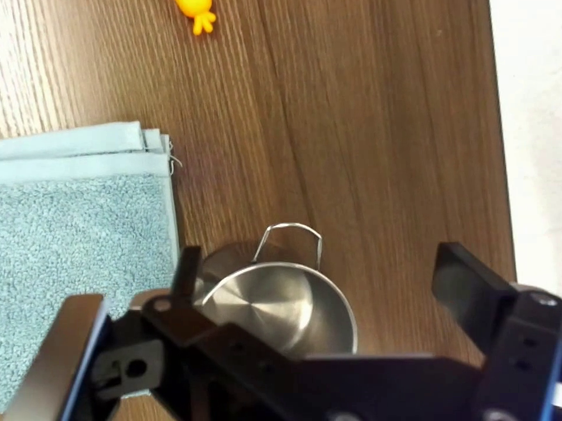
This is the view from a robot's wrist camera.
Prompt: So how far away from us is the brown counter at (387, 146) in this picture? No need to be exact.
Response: approximately 29 centimetres

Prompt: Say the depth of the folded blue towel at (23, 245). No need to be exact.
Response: approximately 24 centimetres

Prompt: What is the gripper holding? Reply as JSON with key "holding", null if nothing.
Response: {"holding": null}

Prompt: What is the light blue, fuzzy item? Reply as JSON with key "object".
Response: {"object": "folded towel"}

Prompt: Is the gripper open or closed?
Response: The gripper is open.

